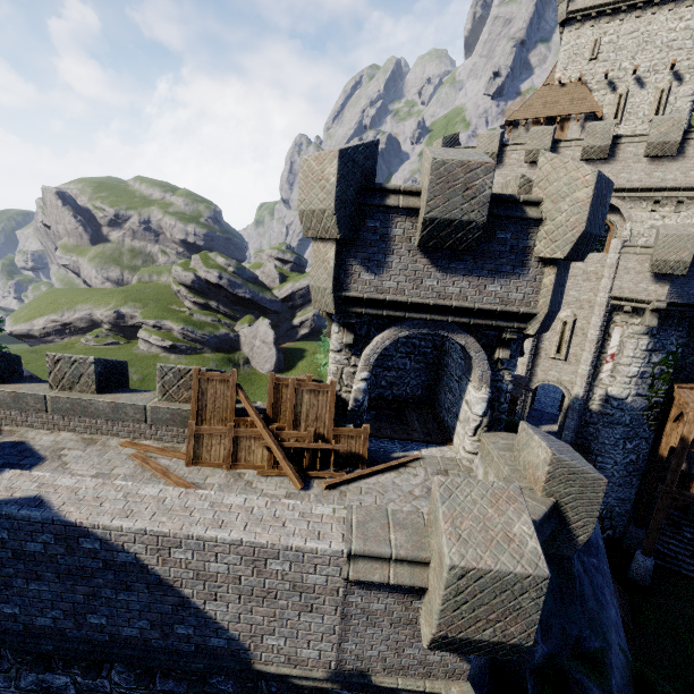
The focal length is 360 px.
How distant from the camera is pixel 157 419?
9511 millimetres

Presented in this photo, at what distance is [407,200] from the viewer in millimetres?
8180

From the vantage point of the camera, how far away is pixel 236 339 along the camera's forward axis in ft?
202

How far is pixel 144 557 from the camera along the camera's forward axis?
5.69 m

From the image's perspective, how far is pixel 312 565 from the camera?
18.4ft

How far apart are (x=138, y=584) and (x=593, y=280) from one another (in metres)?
22.4

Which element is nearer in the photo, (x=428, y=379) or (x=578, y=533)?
(x=578, y=533)

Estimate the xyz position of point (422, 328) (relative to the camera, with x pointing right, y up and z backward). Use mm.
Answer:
(1888, 485, -9127)

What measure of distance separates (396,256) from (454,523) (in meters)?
5.68

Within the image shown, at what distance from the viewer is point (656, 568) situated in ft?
66.4

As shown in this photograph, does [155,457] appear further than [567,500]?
Yes

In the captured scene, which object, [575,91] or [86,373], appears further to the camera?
[575,91]

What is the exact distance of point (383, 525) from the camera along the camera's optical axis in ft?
19.8

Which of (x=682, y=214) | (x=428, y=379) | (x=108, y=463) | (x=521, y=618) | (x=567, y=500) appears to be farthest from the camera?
(x=682, y=214)

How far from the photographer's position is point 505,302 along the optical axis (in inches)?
342

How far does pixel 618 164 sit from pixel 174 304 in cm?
6274

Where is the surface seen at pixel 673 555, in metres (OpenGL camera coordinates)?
(18.22, -11.60, -20.76)

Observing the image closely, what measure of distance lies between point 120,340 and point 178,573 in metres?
63.0

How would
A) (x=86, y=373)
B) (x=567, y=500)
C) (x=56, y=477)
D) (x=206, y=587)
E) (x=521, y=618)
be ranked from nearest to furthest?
1. (x=521, y=618)
2. (x=206, y=587)
3. (x=56, y=477)
4. (x=567, y=500)
5. (x=86, y=373)

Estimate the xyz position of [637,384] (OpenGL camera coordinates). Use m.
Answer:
(15.33, -1.97, -19.42)

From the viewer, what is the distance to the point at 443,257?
27.8 ft

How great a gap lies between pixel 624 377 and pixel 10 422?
84.0ft

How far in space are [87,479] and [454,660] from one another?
23.0 ft
